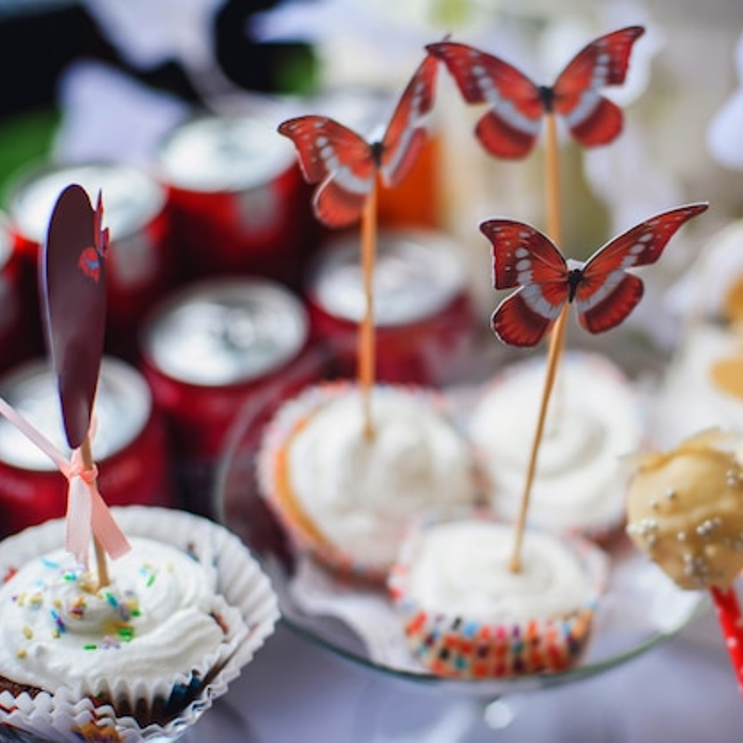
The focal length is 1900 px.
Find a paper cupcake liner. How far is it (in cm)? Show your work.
Location: (496, 639)
Opposite edges: (404, 624), (592, 624)
Size in pixels = 592 - 404 = 188 px
Physical size: about 5.1 cm
Depth = focal length * physical size / size in pixels = 1900 * 5.1 / 188 = 51.5 cm
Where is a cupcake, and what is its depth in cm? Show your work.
Location: (496, 598)
Opposite edges: (390, 592), (596, 605)
Size in pixels = sqrt((596 - 390)^2 + (605 - 592)^2) = 206 px
Physical size: about 5.7 cm
Depth = focal length * physical size / size in pixels = 1900 * 5.7 / 206 = 52.6 cm
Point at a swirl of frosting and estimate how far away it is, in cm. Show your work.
Location: (489, 578)
Opposite edges: (402, 560), (599, 587)
Size in pixels = sqrt((599 - 402)^2 + (587 - 560)^2) = 199 px
Physical size: about 5.6 cm
Depth = focal length * physical size / size in pixels = 1900 * 5.6 / 199 = 53.5 cm
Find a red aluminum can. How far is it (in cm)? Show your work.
Location: (221, 365)
Opposite edges: (187, 505), (256, 278)
Size in pixels = sqrt((256 - 187)^2 + (505 - 278)^2) = 237 px
Physical size: about 7.6 cm
Depth = focal length * physical size / size in pixels = 1900 * 7.6 / 237 = 60.9 cm
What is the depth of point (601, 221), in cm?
66.9
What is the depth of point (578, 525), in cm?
56.9
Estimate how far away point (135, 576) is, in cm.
47.6
